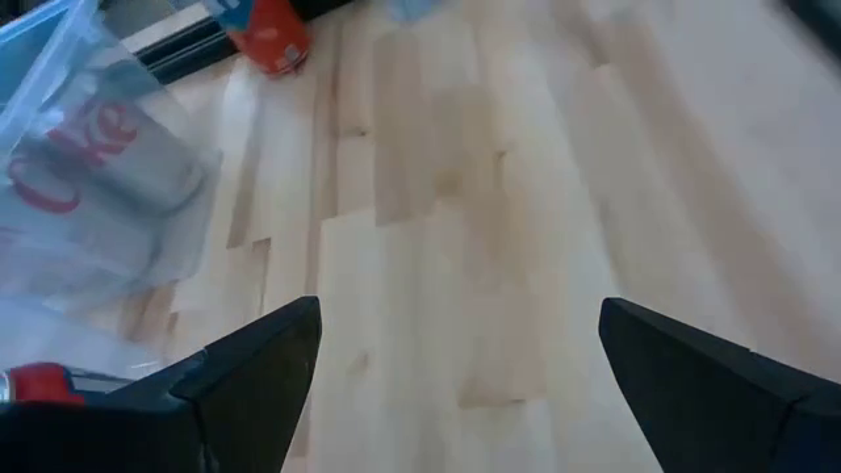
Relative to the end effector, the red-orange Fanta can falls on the left.
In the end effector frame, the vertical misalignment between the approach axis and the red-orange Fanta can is 0.11 metres up.
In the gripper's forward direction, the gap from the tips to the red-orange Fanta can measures 0.33 metres.
